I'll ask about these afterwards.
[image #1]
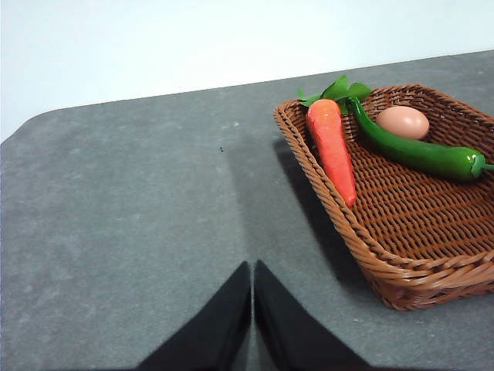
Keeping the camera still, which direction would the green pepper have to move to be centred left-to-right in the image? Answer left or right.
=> Left
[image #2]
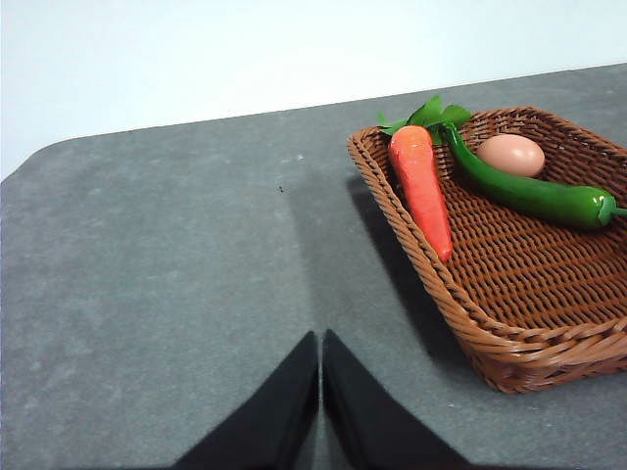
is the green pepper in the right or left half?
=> Right
